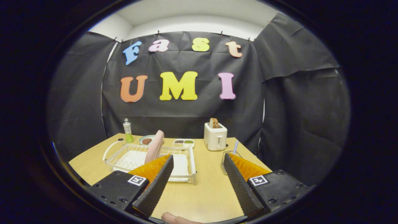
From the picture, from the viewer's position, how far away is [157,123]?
887 millimetres

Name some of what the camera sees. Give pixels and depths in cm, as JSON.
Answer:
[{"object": "bottle", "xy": [128, 130], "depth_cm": 63.4}]

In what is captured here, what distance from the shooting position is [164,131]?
89.8cm

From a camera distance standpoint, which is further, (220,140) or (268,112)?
(268,112)

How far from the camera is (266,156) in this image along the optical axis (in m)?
0.80

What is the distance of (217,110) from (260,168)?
0.86 metres

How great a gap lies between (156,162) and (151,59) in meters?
1.07

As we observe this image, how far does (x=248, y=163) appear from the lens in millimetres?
96

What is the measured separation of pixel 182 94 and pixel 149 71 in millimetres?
429

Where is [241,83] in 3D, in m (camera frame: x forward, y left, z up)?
(0.928, -0.421, 0.332)

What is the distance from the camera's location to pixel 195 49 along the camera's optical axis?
858mm

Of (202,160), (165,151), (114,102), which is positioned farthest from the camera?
(114,102)

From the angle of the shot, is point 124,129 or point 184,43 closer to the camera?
point 124,129

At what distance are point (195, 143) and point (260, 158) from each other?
80.9 cm

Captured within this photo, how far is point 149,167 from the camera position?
92 millimetres

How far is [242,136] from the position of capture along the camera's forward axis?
37.79 inches

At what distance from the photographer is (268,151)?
77.7cm

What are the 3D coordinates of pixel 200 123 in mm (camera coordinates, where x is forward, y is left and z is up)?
(922, -11, -112)
